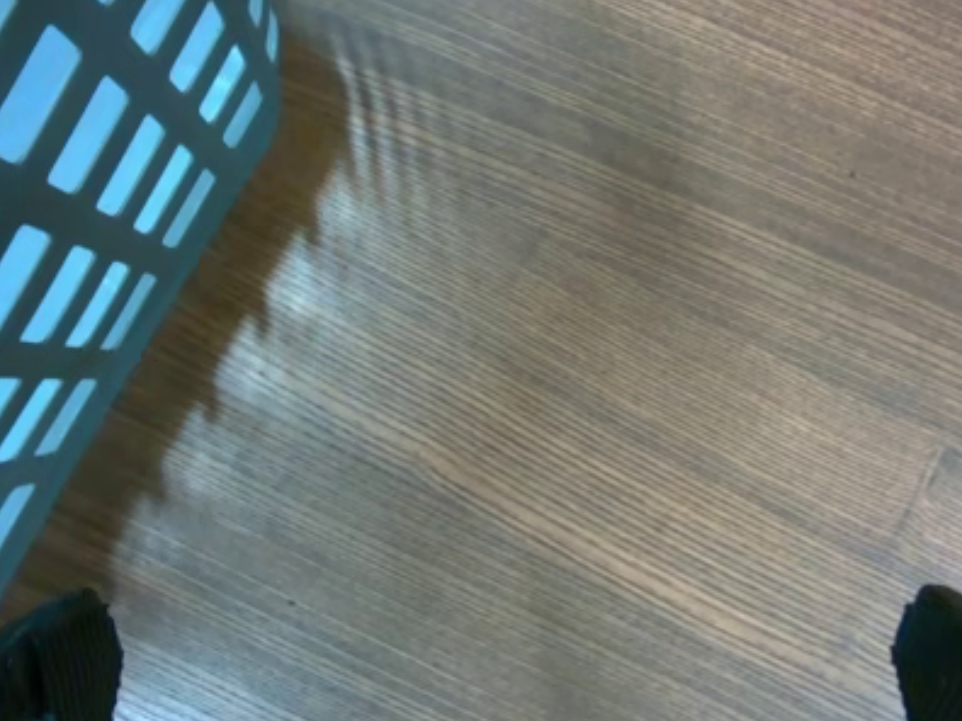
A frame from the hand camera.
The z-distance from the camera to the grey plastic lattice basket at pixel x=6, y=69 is 139 mm.
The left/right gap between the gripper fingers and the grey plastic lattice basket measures 89 mm left.
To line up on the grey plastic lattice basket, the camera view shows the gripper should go up.
